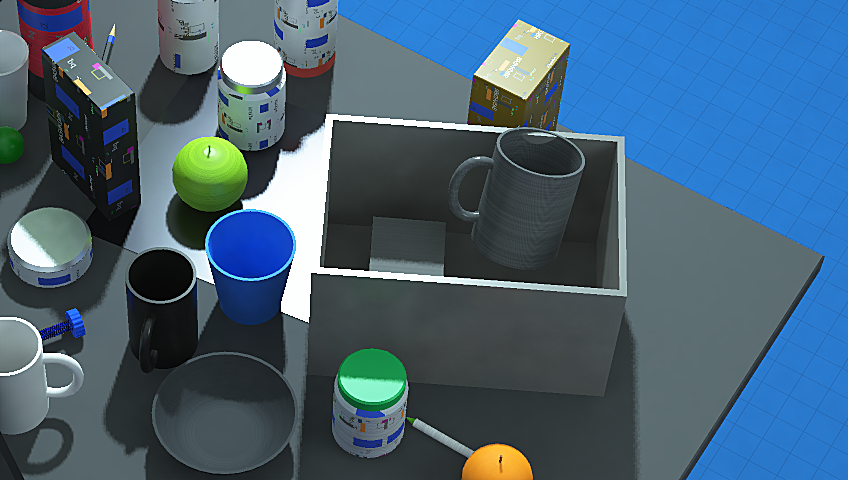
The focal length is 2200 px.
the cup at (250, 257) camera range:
7.4 ft
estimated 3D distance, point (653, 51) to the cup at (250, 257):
5.2 ft
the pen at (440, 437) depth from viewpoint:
7.1 ft
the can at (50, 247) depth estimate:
7.4 ft
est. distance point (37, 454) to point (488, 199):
1.7 ft
